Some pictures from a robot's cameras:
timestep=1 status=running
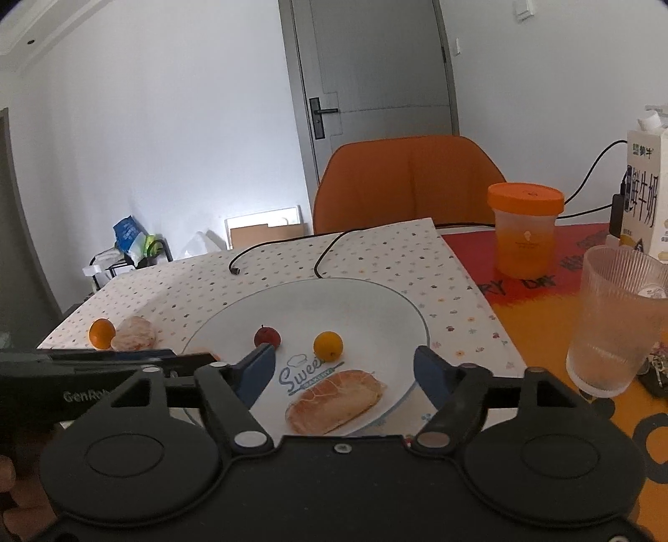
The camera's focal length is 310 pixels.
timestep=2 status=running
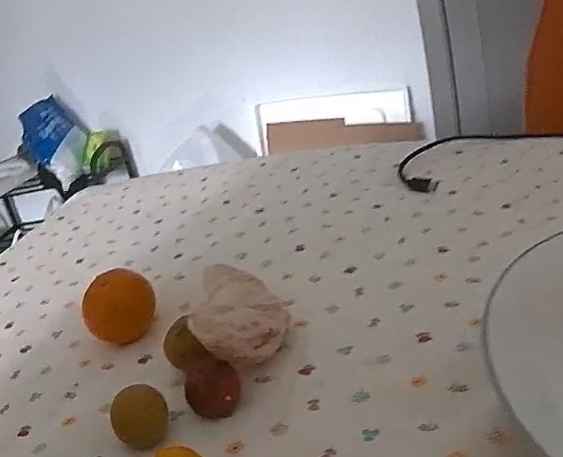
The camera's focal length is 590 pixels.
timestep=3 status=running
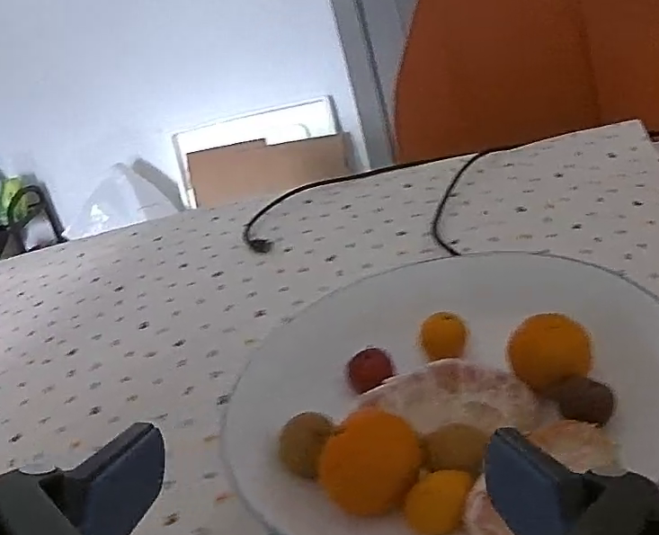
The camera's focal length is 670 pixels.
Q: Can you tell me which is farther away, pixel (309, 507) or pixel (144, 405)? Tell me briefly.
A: Pixel (144, 405) is the farther one.
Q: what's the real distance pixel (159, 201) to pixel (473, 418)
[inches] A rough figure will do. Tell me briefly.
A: Just about 64 inches.
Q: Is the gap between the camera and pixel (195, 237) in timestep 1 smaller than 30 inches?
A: no
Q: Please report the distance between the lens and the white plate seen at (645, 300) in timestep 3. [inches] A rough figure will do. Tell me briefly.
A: The camera is 12 inches from the white plate seen at (645, 300) in timestep 3.
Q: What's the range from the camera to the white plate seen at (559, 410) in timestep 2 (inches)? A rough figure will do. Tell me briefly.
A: It's about 8 inches away.
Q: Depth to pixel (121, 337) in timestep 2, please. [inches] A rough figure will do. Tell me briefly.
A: Approximately 12 inches.
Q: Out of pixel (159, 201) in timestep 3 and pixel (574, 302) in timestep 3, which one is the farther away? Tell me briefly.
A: The farther one is pixel (159, 201) in timestep 3.
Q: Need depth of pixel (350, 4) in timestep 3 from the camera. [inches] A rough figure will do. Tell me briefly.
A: I'd estimate 65 inches.
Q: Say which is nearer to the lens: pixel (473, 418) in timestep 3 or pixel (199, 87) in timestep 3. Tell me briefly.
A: The nearer one is pixel (473, 418) in timestep 3.
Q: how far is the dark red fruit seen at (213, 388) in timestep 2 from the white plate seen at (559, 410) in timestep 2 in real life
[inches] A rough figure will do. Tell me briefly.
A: It comes to 6 inches.
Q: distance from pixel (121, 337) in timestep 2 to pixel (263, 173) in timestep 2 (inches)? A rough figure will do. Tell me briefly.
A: It comes to 10 inches.
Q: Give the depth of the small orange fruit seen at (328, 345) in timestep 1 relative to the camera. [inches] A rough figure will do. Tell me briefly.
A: Maybe 10 inches.
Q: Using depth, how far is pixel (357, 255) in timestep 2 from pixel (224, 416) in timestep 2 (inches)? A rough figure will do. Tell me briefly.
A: About 6 inches.
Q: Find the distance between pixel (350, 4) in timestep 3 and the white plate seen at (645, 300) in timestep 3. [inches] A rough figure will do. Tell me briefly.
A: Roughly 60 inches in a straight line.
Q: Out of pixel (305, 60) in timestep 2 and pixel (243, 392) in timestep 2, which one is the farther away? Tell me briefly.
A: Pixel (305, 60) in timestep 2, it's more distant.
